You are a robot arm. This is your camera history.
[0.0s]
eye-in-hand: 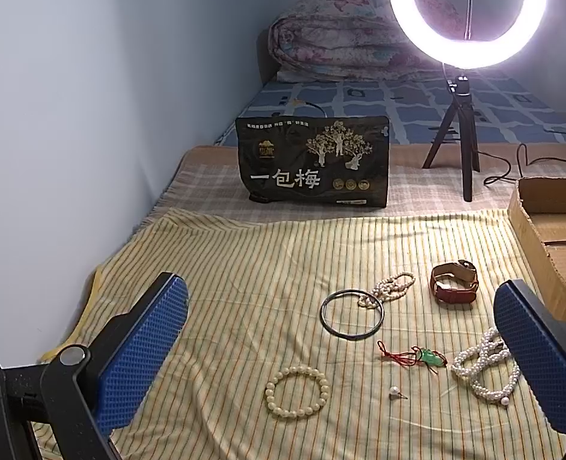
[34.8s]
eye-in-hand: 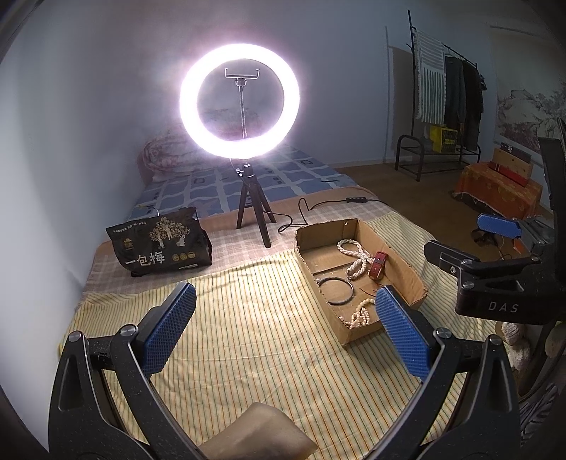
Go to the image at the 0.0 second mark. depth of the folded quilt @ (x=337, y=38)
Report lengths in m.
The folded quilt @ (x=337, y=38) sits about 1.16 meters away.
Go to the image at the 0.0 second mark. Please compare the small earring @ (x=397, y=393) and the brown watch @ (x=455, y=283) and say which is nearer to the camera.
Should be the small earring.
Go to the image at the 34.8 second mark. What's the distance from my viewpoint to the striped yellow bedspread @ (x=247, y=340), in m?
Depth: 0.32 meters.
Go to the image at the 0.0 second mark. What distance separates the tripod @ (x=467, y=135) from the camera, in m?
Depth: 0.54 meters.
